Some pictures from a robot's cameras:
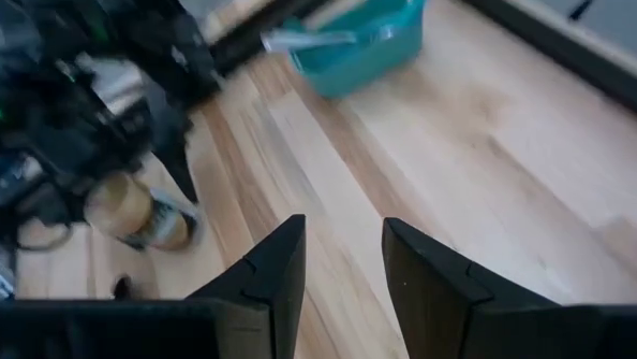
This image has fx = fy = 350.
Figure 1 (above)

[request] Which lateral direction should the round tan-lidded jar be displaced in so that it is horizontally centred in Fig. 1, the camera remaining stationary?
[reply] right
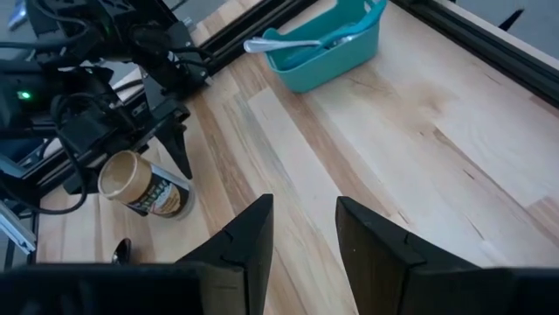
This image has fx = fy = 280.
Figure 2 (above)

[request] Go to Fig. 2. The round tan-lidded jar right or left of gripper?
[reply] left
